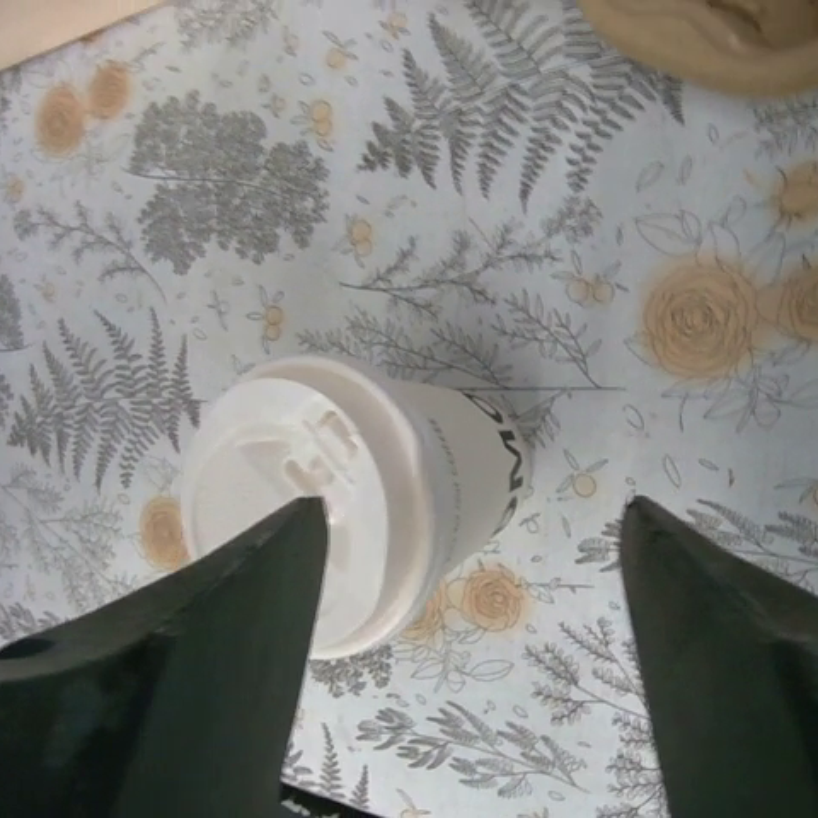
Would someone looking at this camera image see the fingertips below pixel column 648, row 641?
No
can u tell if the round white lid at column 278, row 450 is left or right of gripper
Left
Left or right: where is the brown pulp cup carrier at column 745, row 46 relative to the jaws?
Right
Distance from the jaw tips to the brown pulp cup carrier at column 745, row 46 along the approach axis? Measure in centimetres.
13.4 centimetres
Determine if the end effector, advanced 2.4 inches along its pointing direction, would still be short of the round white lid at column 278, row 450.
No
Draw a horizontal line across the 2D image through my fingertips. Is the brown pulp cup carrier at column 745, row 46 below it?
No
